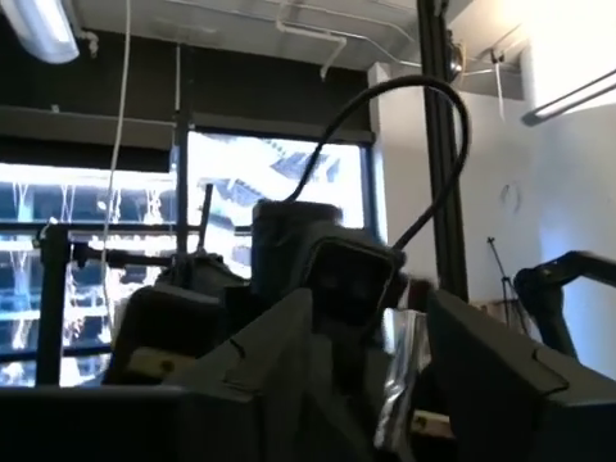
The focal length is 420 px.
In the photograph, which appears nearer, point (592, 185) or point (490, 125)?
point (592, 185)

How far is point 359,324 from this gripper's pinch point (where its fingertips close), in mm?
103

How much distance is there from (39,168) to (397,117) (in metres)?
2.783

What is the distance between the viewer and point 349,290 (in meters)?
0.209

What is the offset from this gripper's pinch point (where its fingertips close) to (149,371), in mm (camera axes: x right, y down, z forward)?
(-79, 36, 60)

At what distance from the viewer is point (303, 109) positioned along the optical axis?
3534 mm

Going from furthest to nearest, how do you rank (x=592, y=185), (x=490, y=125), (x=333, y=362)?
(x=490, y=125)
(x=592, y=185)
(x=333, y=362)

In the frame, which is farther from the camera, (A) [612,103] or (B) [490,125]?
(B) [490,125]

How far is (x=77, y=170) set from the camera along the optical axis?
3.090 m

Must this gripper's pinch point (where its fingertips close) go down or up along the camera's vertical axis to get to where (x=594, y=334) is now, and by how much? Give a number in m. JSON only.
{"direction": "down", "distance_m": 0.723}

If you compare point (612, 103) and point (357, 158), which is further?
point (357, 158)

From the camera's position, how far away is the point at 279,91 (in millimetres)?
3489

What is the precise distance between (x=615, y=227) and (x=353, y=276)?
3.360 metres

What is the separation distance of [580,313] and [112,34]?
398.5 cm

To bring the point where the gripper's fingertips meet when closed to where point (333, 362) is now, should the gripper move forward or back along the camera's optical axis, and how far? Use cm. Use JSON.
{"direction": "forward", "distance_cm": 7.1}

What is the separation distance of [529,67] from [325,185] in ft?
6.303

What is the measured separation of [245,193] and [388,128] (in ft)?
4.367

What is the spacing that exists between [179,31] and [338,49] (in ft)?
4.070

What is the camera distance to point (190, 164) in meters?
3.382

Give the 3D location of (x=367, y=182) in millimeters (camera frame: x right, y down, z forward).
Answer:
(537, -428, 3693)

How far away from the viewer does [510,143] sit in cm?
325.3

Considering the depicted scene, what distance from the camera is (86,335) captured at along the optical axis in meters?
3.043

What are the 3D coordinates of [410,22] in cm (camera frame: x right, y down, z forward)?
(78.3, -159.5, 313.8)

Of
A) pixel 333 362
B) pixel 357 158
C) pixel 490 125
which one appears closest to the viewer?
pixel 333 362

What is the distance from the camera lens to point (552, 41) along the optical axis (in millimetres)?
3163

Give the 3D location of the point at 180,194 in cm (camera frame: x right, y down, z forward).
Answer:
(-98.9, -28.4, 329.2)

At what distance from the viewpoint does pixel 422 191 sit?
350.2 centimetres
